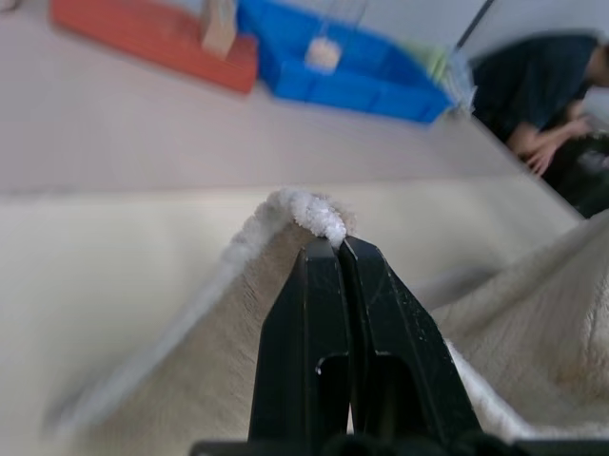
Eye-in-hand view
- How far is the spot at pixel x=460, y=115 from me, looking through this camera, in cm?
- I'd say 76.4 cm.
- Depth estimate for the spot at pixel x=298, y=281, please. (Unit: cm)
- Close to 7.4 cm.
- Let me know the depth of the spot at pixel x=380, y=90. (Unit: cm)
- Approximately 57.0 cm.
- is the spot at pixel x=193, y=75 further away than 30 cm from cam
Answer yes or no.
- yes
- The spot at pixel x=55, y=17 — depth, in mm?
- It's 408 mm away.
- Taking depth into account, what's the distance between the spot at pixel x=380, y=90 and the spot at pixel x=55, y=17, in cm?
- Just about 42.3 cm.
